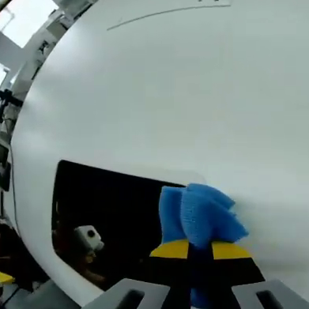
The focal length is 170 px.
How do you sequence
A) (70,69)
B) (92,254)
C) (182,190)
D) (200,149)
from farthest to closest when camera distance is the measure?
(70,69), (92,254), (200,149), (182,190)

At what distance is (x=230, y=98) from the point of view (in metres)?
0.151

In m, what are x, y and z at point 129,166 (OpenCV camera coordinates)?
(-0.028, 0.013, 0.182)

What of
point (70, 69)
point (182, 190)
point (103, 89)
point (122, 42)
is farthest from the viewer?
point (70, 69)

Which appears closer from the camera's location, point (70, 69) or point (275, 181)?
point (275, 181)

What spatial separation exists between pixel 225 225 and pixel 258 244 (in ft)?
0.175

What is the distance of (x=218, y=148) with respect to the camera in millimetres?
145

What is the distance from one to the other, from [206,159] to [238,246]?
0.277 feet

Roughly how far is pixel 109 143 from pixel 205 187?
0.137 m

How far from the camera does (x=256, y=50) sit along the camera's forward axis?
0.151 meters

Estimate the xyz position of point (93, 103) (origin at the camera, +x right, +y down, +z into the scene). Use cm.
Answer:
(-9.9, -8.0, 24.3)

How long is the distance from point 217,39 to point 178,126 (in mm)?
144

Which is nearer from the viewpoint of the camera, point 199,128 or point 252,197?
point 252,197

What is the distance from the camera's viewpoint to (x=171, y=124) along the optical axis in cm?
17.2

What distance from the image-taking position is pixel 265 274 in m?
0.096

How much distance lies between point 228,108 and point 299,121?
0.076 meters

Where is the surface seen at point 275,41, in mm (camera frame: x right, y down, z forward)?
(149, -161, 143)

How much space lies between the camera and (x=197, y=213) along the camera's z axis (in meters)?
0.098

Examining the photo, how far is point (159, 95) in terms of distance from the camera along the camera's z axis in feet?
0.620

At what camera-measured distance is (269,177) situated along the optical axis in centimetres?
11.8

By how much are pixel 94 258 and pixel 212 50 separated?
0.304 m

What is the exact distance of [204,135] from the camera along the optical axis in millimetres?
154

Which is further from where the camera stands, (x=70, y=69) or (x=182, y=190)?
(x=70, y=69)
